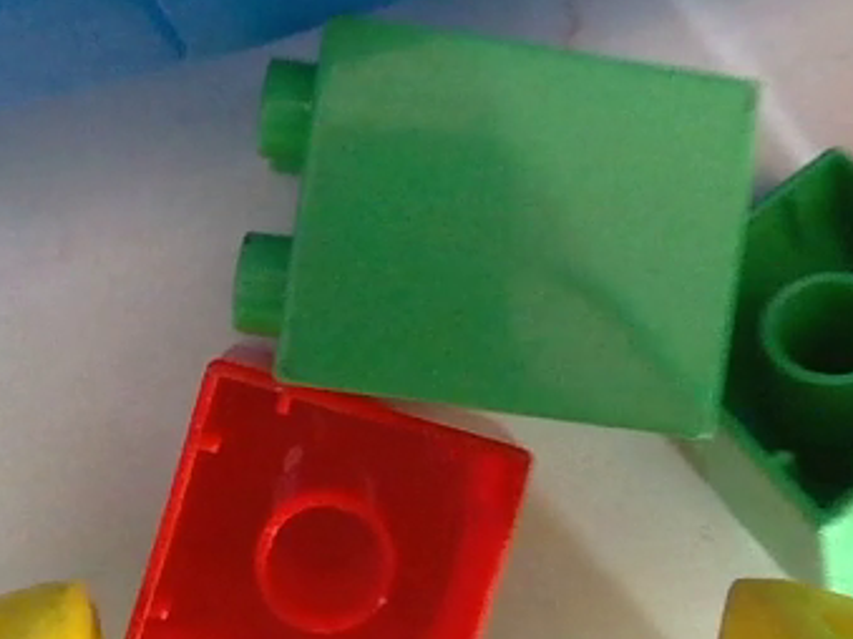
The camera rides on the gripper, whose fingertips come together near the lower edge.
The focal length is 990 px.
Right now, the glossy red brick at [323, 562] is 1.1 centimeters from the gripper tips.
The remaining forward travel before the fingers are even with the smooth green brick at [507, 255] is 0.7 centimeters.
